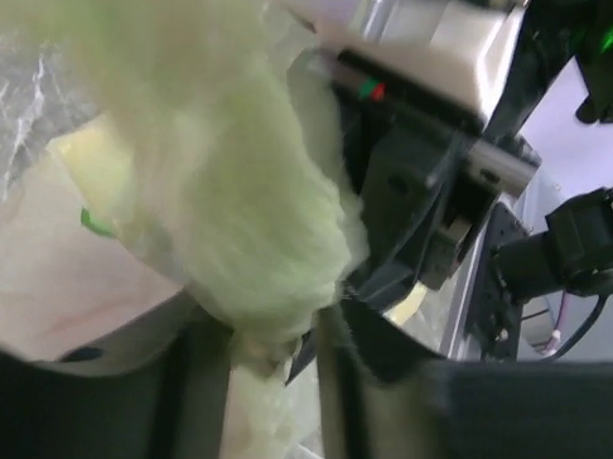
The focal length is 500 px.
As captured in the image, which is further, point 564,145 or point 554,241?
point 564,145

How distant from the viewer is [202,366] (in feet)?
0.304

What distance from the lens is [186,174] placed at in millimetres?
101

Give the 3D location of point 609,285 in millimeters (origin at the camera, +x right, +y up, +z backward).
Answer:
(269, -50, -443)

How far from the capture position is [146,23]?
95 millimetres

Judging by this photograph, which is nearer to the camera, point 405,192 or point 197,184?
point 197,184

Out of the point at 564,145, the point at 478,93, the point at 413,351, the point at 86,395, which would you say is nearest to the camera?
the point at 86,395

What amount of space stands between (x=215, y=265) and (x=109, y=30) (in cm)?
5.1

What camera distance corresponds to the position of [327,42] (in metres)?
0.145

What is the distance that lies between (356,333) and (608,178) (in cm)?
79.0

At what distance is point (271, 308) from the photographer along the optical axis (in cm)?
10.8

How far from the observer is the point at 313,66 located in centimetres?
14.7

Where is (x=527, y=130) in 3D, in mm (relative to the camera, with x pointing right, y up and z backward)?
(331, 148, -737)

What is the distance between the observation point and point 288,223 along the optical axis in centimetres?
10.3

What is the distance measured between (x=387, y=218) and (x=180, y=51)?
0.258ft

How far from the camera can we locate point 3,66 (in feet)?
0.918

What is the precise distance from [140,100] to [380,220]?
8.0 centimetres

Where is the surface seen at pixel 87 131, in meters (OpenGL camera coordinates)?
(-0.109, 0.049, -0.240)

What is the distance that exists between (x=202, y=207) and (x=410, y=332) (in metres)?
0.356

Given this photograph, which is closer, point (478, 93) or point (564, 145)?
point (478, 93)

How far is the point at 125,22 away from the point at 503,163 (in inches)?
4.15

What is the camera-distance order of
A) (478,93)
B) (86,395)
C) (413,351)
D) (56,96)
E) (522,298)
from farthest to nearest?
(522,298), (56,96), (478,93), (413,351), (86,395)

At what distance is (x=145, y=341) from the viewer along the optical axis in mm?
82
